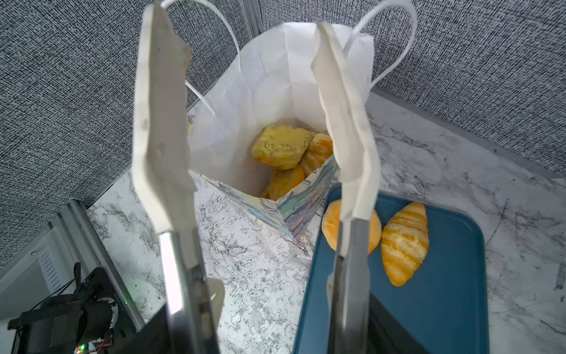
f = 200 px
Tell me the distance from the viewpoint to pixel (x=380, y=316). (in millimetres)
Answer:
68 mm
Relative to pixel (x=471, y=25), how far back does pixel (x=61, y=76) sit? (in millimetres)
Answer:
79 mm
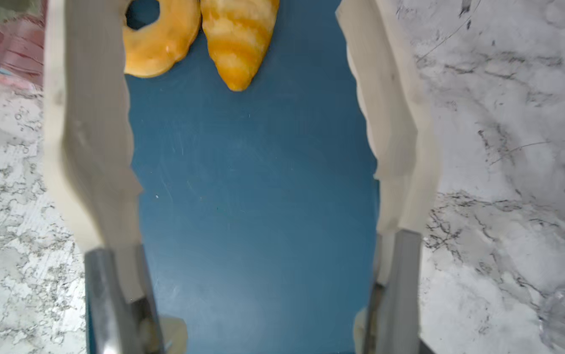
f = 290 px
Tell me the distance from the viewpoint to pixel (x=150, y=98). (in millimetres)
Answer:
256 mm
